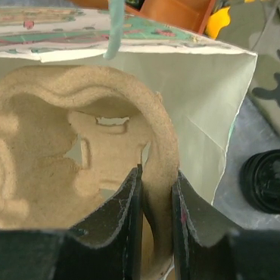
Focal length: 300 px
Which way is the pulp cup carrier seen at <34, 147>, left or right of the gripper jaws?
left

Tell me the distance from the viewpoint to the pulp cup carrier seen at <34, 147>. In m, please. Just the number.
0.160

